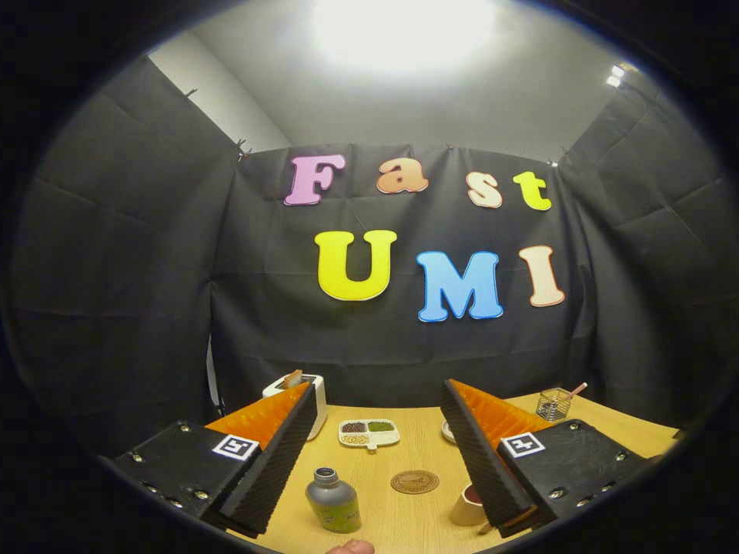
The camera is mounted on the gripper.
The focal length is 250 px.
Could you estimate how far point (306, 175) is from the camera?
102.5 centimetres
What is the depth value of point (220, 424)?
8.1 centimetres
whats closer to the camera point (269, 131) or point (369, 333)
point (369, 333)
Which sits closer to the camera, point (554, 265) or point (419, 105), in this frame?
point (554, 265)
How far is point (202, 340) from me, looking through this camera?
77.7 centimetres
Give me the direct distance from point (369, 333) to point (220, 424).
77.5 centimetres
